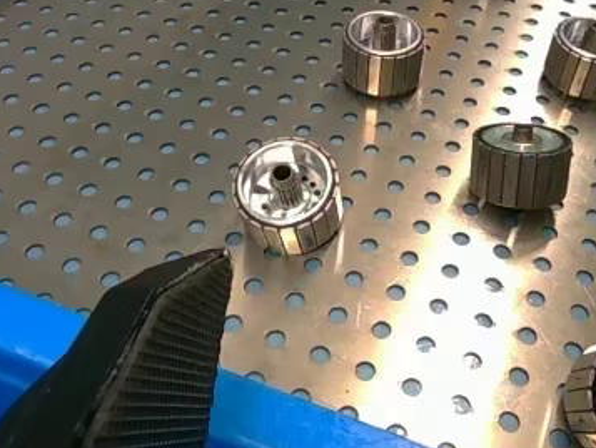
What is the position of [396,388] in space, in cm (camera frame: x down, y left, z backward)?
(4.8, -2.9, -19.5)

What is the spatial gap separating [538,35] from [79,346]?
28.9cm

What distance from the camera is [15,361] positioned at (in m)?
0.144

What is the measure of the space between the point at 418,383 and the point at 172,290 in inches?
4.98

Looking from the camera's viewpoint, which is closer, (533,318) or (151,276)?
(151,276)

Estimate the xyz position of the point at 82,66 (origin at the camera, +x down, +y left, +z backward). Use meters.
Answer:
(-0.068, 0.091, -0.290)

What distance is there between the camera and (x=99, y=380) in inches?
2.83

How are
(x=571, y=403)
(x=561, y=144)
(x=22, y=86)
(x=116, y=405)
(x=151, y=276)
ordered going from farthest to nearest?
(x=22, y=86)
(x=561, y=144)
(x=571, y=403)
(x=151, y=276)
(x=116, y=405)

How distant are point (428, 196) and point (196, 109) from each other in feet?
0.331

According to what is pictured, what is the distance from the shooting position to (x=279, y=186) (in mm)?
218

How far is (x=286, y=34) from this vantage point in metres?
0.305

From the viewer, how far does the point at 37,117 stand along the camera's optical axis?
0.268 m

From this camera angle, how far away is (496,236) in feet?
0.753

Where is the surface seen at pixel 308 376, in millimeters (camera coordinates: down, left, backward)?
(45, -4, -198)

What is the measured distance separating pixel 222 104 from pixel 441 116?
91mm

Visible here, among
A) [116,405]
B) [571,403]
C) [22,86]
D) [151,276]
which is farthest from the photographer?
[22,86]

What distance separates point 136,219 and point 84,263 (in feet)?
0.073

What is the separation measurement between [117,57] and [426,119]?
13.7cm

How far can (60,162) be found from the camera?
0.252 metres

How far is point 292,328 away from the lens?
0.208m

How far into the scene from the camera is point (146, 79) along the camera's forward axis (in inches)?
11.16

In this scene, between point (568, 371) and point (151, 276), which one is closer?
point (151, 276)

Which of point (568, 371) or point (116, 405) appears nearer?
point (116, 405)
